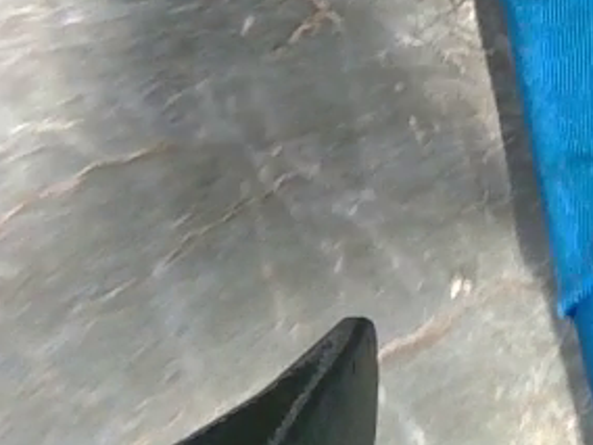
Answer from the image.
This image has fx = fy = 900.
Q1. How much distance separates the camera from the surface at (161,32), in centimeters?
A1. approximately 14.4 centimeters

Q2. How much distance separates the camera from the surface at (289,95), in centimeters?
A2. approximately 15.0 centimeters

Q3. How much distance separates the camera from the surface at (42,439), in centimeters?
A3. approximately 17.4 centimeters

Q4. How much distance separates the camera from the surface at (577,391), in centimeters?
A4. approximately 18.3 centimeters

